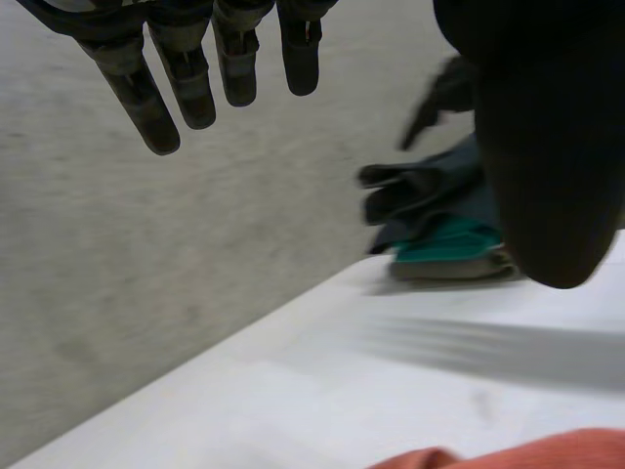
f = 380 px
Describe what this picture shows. Dark robot fingers reach in from the top over a white surface, with a blurry stack of dark, teal and greyish fabric at the back, part of a reddish-orange item at the bottom edge, and a grey background.
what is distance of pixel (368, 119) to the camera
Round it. I'd estimate 101 centimeters.
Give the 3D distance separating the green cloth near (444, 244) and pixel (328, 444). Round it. Roughly 31 centimeters.
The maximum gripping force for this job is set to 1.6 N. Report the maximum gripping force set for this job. The maximum gripping force is set to 1.6 N.
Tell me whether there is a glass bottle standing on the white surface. No, there is no glass bottle on the white surface.
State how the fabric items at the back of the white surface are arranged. Stacked in a pile
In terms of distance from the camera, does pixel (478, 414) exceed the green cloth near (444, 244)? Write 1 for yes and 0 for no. 0
